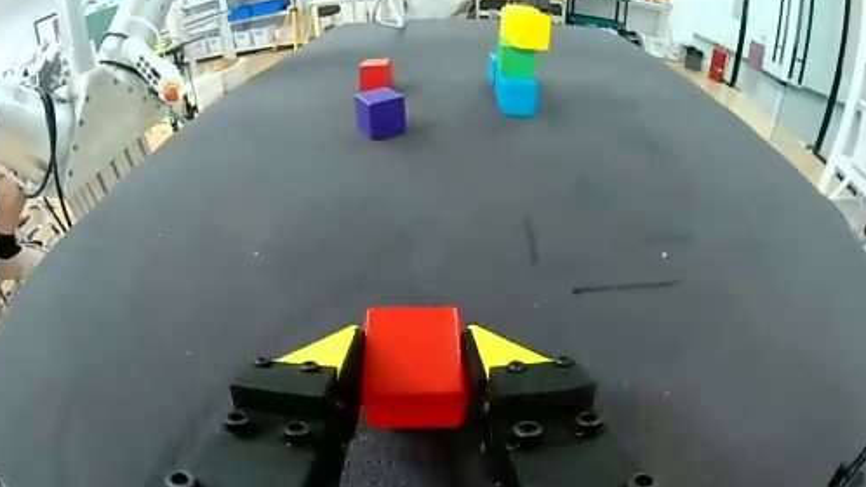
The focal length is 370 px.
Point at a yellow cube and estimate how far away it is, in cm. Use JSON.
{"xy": [526, 26], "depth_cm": 28.0}
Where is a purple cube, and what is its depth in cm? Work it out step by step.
Position in the image: (378, 105)
Endpoints: (378, 90), (384, 138)
Span in pixels = √((384 − 378)² + (138 − 90)²) = 48 px
Real span ≈ 3.8 cm
Depth = focal length × real span ÷ span in pixels = 370 × 3.8 ÷ 48 = 29.3 cm
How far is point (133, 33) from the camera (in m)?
0.48
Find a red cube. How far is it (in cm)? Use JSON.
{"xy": [413, 376], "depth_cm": 8.8}
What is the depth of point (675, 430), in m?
0.09
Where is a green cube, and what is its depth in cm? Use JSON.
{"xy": [513, 61], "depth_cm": 30.6}
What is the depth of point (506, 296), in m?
0.15
